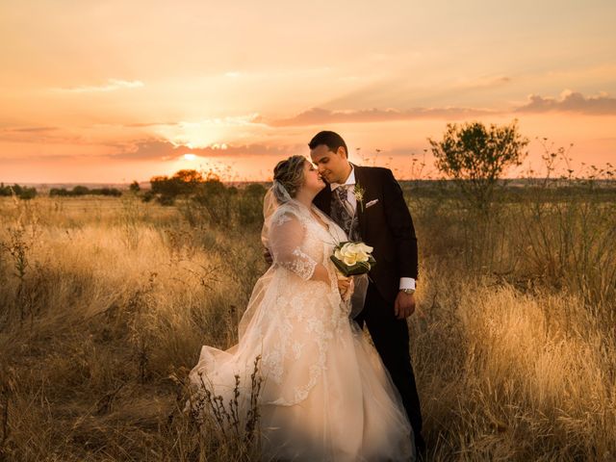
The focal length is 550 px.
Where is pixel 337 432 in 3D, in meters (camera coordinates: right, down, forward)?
(0.19, 1.27, 3.50)

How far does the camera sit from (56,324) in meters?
6.48

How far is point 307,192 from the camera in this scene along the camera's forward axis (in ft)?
12.8

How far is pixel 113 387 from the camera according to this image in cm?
499

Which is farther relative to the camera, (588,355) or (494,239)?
(494,239)

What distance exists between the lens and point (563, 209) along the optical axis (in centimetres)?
648

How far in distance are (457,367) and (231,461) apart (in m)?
2.24

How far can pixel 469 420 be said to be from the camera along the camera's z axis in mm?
3760

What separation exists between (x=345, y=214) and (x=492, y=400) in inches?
67.5

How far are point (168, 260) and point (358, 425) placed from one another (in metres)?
5.95

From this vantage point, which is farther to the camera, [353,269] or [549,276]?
[549,276]

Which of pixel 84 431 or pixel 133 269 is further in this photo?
pixel 133 269

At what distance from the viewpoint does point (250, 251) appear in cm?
939

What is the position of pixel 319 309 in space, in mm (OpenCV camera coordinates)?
(74, 526, 3709)

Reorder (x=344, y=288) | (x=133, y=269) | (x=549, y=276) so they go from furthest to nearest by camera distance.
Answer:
(x=133, y=269), (x=549, y=276), (x=344, y=288)

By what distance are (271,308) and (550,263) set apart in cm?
437

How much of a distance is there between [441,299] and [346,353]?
2840mm

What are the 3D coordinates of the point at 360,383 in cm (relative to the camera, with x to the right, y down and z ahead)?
(35, 101, 366)

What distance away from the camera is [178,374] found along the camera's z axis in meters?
5.29

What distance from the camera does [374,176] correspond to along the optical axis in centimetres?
385

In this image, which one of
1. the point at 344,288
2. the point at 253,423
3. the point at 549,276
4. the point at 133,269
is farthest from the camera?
the point at 133,269

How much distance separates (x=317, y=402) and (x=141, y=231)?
8008 millimetres

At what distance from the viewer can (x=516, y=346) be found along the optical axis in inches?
185
